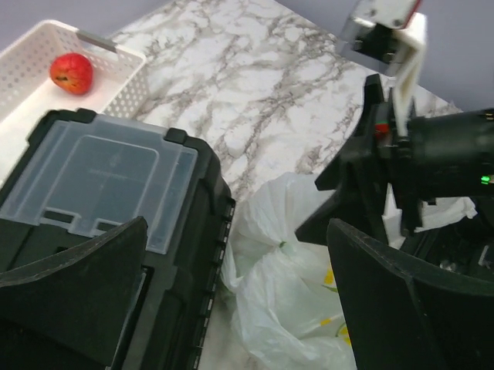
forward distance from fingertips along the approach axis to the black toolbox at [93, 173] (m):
0.10
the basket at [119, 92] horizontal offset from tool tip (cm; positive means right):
-20
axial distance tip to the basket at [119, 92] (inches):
13
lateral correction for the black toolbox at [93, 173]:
left
